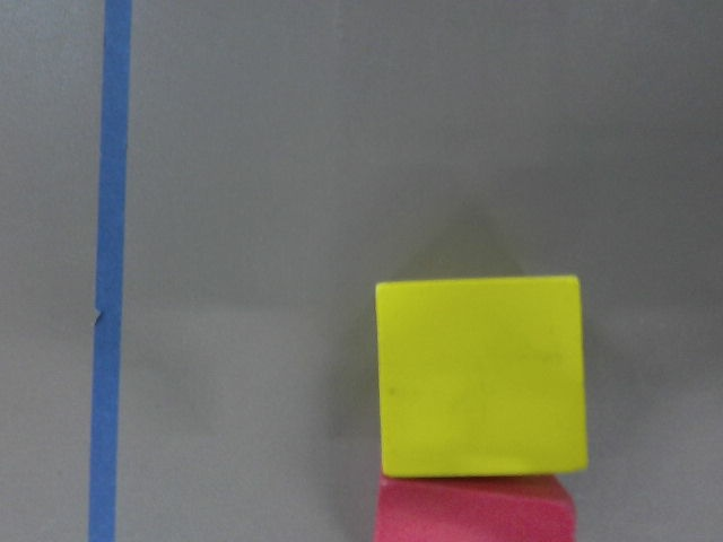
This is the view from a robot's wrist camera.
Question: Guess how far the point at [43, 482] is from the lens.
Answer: around 192 mm

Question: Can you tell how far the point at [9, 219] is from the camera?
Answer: around 195 mm

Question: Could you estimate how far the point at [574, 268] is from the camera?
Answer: around 181 mm

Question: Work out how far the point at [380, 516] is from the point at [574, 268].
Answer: around 105 mm

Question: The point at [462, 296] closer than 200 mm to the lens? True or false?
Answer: true

